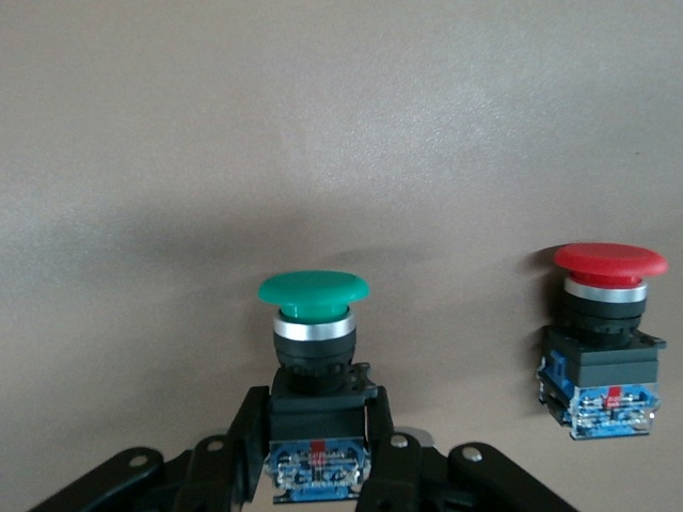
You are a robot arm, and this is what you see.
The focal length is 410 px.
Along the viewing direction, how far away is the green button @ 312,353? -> 13.7 centimetres
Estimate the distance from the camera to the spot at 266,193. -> 17.2 centimetres
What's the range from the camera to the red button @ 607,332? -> 16.3 centimetres
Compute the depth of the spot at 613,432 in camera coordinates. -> 16.7 centimetres
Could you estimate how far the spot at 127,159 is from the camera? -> 16.7 centimetres
